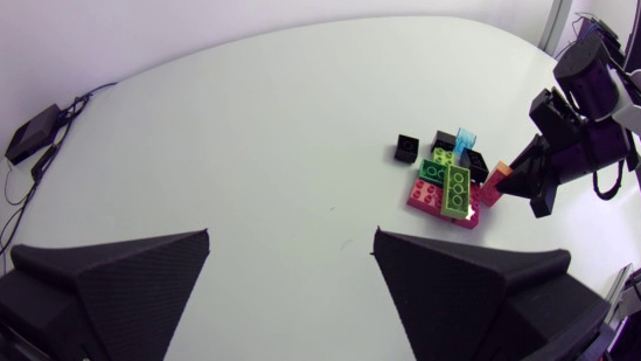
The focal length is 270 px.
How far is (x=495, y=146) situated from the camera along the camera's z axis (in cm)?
38.4

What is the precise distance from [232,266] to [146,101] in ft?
1.401

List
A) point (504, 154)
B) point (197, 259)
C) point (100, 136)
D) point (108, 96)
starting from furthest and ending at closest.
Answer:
point (108, 96) > point (100, 136) > point (504, 154) > point (197, 259)

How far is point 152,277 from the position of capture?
0.204 feet

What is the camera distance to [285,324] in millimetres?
257

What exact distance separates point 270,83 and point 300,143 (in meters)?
0.164

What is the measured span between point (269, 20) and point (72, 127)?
590 millimetres

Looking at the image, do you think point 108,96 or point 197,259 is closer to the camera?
point 197,259

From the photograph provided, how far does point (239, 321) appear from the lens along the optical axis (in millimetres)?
256

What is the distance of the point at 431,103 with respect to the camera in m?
0.437

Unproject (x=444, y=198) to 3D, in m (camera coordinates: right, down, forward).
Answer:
(0.153, 0.023, 0.303)

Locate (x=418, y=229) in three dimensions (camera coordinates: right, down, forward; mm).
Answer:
(124, 62, 315)

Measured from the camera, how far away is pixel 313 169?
0.365 metres

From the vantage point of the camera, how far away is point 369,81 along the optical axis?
470 millimetres

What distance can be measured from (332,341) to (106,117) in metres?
0.628

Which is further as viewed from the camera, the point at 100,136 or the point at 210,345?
the point at 100,136

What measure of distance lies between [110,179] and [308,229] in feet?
1.176

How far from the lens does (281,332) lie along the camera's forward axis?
0.252m

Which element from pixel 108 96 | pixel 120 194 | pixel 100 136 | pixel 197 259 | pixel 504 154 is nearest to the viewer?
pixel 197 259

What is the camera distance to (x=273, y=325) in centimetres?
25.6

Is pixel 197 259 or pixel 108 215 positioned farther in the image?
pixel 108 215

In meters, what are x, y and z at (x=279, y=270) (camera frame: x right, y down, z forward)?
(-0.045, 0.104, 0.290)

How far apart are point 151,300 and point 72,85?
0.810m
